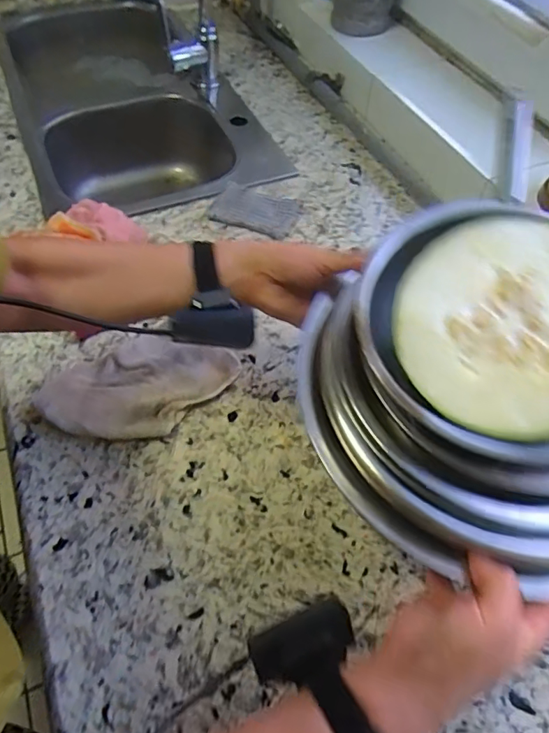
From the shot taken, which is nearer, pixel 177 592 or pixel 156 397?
pixel 177 592

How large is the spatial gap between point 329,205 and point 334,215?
0.078 ft

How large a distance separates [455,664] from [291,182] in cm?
66.1

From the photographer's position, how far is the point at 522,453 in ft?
1.053

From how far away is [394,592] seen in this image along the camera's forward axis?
1.481 ft

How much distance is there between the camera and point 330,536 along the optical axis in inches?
18.77

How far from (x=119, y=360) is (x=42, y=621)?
257 mm

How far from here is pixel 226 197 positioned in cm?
75.1

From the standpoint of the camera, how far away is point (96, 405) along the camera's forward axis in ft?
1.720

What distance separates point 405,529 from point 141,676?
242mm

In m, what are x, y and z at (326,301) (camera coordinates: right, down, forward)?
(0.046, -0.058, 0.465)

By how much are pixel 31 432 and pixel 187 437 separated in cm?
15.9

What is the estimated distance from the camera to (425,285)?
0.353m

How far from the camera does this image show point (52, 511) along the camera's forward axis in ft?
1.573

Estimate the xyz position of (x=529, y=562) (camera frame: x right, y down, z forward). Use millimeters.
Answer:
(160, 123, 330)

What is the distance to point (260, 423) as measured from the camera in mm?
543

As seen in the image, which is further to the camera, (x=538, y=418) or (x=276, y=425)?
(x=276, y=425)

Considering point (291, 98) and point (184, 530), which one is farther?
point (291, 98)

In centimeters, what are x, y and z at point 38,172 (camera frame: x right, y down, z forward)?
(-35.0, -28.7, 76.7)

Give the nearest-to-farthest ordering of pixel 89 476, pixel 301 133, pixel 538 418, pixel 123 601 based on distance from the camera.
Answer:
pixel 538 418
pixel 123 601
pixel 89 476
pixel 301 133

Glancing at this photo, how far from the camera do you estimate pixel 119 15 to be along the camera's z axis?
111.3 cm

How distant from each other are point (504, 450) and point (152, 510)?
12.29 inches

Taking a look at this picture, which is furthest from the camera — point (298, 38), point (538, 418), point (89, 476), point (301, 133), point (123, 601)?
point (298, 38)
